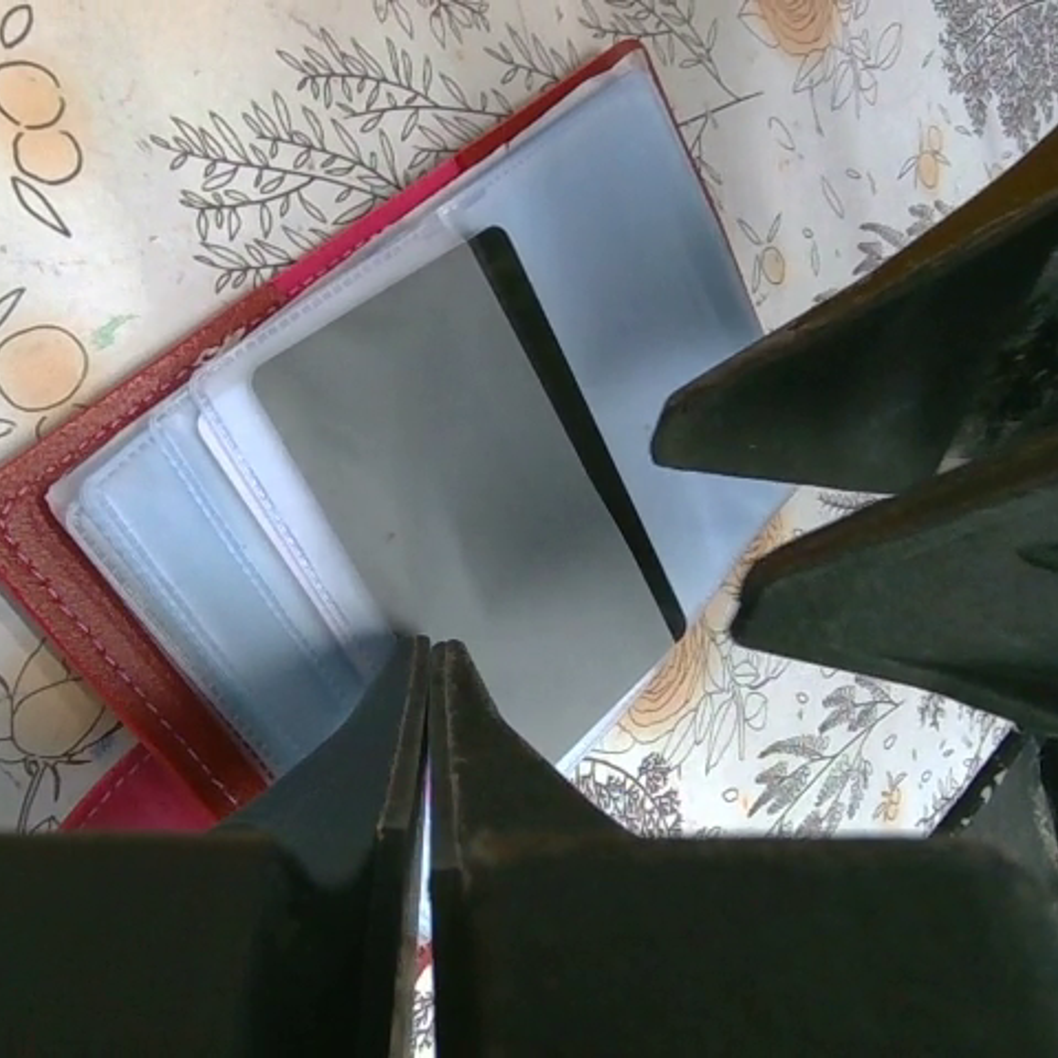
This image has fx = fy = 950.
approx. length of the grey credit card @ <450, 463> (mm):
85
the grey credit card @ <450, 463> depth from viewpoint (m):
0.16
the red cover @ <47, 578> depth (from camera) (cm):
12
